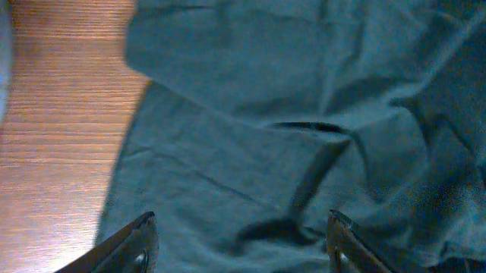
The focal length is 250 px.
[request] Tell the distance of the fingers tips to the grey garment located at [311, 114]. I need it in millimeters. A rough figure will do. Reply in plain English.
[reply] It's 152 mm.
